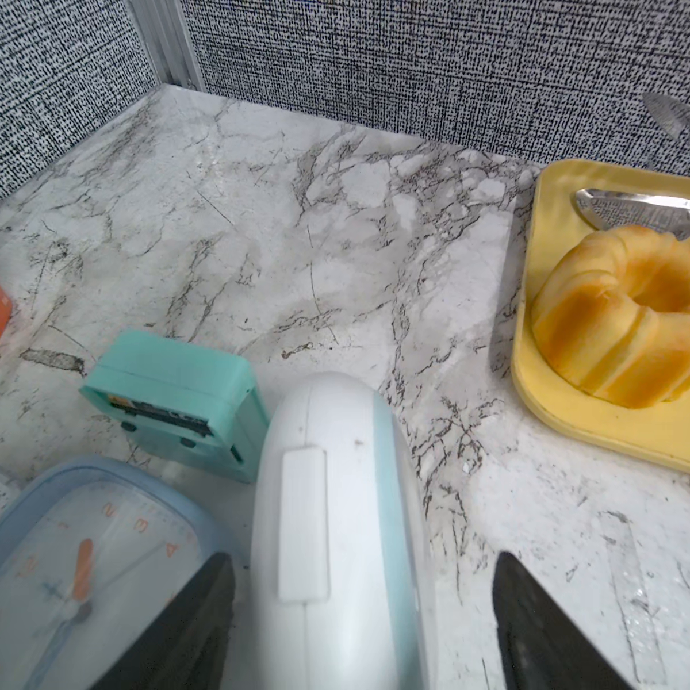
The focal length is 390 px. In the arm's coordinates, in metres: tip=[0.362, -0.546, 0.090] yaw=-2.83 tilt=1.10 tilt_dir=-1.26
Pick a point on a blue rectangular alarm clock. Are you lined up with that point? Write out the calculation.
Blue rectangular alarm clock: at (179, 391)
Where the gripper would land, going straight down: (355, 569)
Error right in the picture ≈ -0.064 m
Error up in the picture ≈ 0.056 m
Picture right, in the arm's axes = (cos(yaw), sin(yaw)) = (cos(-2.83), sin(-2.83)) = (-0.952, -0.307)
Picture up, in the arm's axes = (-sin(yaw), cos(yaw)) = (0.307, -0.952)
Move = error right · picture right + error up · picture up = -0.064 · (-0.952, -0.307) + 0.056 · (0.307, -0.952) = (0.078, -0.034) m
Target = tip + move = (0.362, -0.546) + (0.078, -0.034) = (0.440, -0.580) m
Distance to move = √(0.078² + (-0.034)²) = 0.085 m
Lined up (within 0.02 m)? 0.085 ≥ 0.02, so no
